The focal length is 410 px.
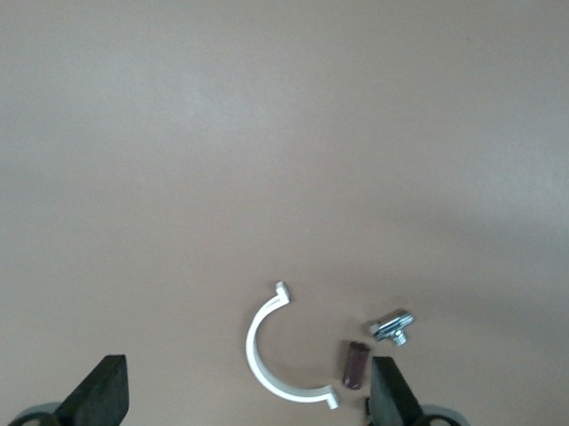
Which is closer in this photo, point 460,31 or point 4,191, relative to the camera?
point 460,31

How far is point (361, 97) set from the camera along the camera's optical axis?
55.1 cm

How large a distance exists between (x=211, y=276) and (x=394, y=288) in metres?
0.26

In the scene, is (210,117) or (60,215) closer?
(210,117)

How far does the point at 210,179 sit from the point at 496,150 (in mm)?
385

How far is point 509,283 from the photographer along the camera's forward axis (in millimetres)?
567

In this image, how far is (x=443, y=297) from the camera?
1.895ft

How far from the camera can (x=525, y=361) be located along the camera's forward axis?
580 mm

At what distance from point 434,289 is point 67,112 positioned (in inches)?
22.81

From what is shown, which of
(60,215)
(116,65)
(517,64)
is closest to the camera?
(517,64)

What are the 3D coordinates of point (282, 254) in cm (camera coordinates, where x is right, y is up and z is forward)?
(-0.3, -5.9, 59.0)

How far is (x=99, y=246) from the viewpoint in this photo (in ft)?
2.01

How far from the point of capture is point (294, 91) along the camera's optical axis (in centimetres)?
55.8

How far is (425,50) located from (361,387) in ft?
1.56

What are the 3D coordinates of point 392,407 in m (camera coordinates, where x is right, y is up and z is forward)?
(0.032, -0.057, 0.121)

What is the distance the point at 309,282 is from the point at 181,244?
19.4 centimetres

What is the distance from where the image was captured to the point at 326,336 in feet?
1.97

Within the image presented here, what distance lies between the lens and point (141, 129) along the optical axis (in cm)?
58.3

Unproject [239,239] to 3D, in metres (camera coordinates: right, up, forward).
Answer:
(-0.065, -0.038, 0.593)

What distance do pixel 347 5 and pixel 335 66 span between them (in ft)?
0.25

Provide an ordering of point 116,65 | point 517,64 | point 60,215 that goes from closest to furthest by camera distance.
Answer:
point 517,64 < point 116,65 < point 60,215

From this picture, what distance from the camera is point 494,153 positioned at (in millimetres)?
546

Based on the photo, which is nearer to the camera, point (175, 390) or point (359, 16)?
point (359, 16)
